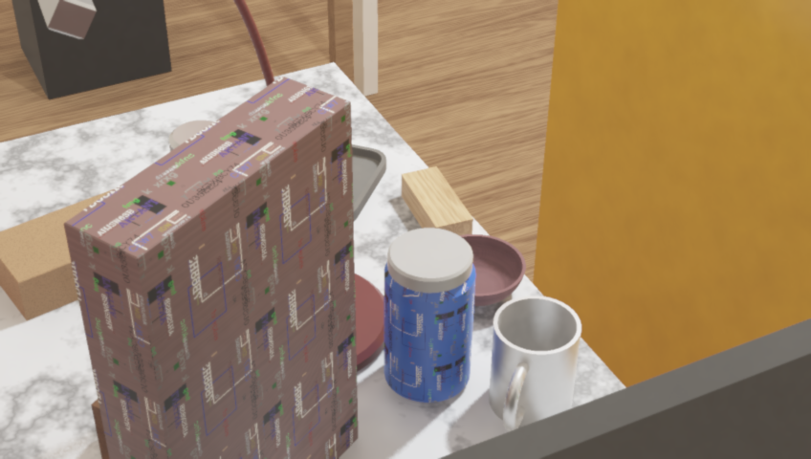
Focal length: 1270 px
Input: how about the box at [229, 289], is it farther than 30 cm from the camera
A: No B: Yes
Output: B
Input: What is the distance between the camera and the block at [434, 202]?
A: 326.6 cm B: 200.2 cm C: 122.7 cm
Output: C
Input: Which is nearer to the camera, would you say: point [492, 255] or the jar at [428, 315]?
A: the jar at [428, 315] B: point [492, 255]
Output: A
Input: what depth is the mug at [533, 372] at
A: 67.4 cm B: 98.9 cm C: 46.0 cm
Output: B
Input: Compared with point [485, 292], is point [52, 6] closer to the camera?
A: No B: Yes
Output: B
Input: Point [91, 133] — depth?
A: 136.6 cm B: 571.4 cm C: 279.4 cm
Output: A
